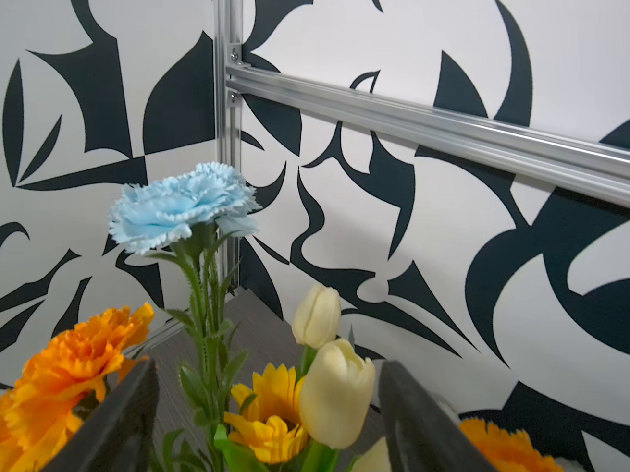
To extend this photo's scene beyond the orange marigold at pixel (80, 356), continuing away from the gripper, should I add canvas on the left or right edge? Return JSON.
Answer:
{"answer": "left"}
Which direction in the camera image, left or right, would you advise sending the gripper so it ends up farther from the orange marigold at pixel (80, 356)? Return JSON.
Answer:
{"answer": "right"}
